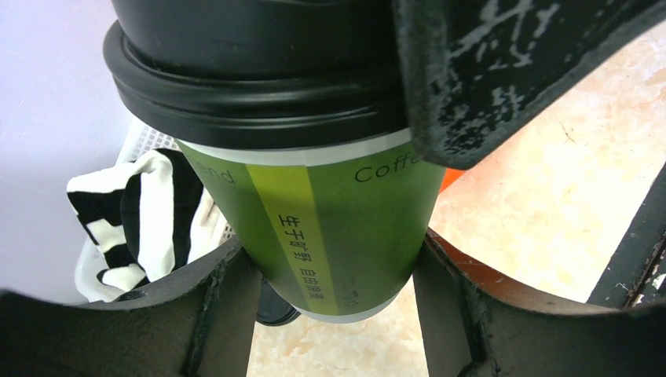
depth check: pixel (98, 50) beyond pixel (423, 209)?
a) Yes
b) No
a) Yes
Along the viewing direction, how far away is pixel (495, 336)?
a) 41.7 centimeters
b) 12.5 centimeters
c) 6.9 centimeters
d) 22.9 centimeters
c) 6.9 centimeters
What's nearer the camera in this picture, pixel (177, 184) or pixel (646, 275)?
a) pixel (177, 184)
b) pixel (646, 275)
b) pixel (646, 275)
